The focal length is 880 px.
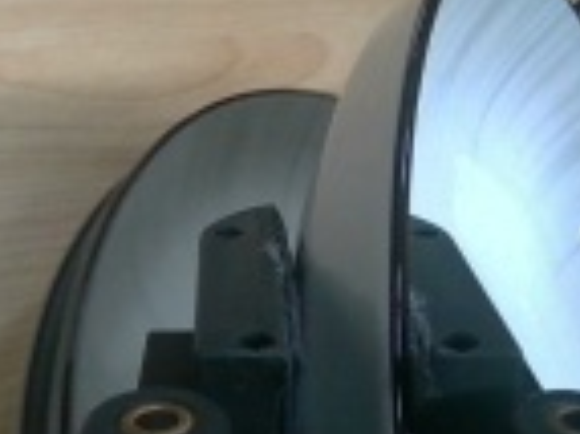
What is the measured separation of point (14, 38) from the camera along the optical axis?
7.64 inches

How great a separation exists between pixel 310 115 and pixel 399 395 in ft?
0.37

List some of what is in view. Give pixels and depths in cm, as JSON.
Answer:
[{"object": "plate beneath", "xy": [188, 176], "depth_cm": 14.2}]

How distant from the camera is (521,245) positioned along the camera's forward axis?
201mm

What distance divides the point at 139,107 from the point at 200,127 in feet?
0.21

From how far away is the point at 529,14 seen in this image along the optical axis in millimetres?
190

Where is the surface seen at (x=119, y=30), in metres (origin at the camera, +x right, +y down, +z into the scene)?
(-0.043, -0.046, 0.220)

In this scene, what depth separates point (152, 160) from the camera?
0.13m

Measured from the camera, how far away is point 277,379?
81 millimetres

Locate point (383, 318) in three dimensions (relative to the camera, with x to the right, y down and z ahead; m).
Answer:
(0.009, 0.010, 0.084)

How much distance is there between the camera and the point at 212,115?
15.6 centimetres

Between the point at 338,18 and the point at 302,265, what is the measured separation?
21.4 cm

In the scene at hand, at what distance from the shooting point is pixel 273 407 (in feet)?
0.27

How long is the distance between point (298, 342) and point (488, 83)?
0.12m

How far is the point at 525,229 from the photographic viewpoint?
0.20 meters
